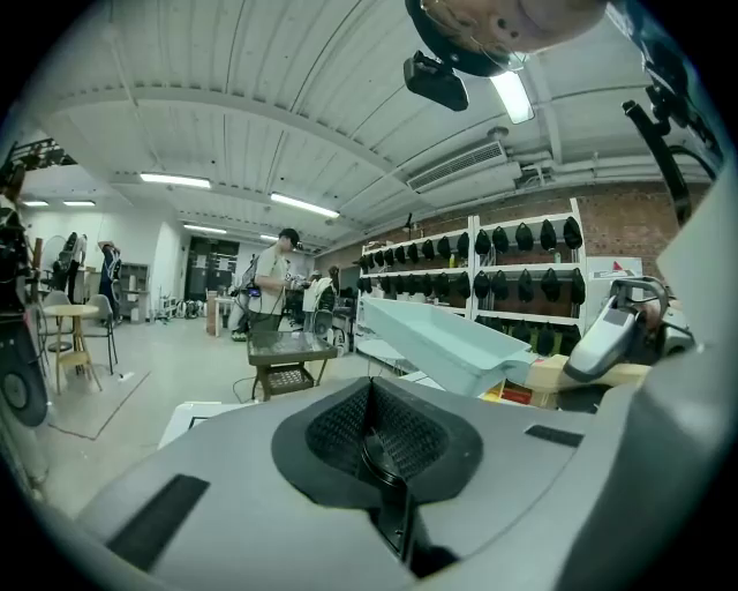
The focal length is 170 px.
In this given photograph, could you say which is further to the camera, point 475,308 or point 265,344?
point 475,308

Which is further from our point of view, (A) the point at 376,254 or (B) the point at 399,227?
(B) the point at 399,227

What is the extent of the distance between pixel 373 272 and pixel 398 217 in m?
1.475

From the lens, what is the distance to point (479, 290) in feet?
5.057

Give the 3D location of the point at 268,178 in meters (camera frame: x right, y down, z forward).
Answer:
(-1.796, -2.048, 2.560)

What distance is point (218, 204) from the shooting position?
3.276 metres

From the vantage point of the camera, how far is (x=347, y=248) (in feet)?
16.361

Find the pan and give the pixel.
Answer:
(444, 341)

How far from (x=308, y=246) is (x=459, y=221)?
433.2cm

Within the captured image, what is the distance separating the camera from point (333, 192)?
3081 mm

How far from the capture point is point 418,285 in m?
2.213

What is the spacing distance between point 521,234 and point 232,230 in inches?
251.05

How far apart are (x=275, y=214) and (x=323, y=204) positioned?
1.475 metres

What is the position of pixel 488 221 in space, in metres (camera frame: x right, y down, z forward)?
(1.743, -1.023, 2.122)

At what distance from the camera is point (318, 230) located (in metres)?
4.894

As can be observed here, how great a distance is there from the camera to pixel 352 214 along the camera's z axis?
13.091 feet

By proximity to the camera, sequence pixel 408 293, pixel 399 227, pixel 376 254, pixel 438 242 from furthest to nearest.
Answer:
pixel 399 227, pixel 376 254, pixel 408 293, pixel 438 242

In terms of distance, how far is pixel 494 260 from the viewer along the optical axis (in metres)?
1.965
